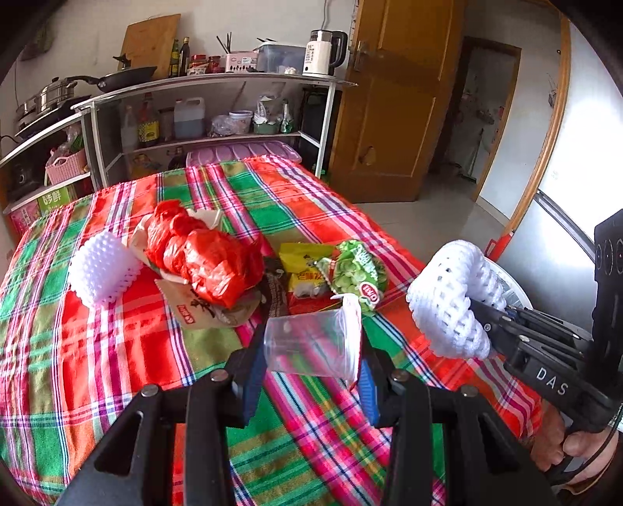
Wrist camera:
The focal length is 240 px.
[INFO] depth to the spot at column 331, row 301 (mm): 207
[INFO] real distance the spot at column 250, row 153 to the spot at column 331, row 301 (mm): 1042
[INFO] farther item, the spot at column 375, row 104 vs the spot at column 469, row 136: spot at column 469, row 136
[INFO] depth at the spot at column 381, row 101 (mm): 1011
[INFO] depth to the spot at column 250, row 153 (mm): 1025
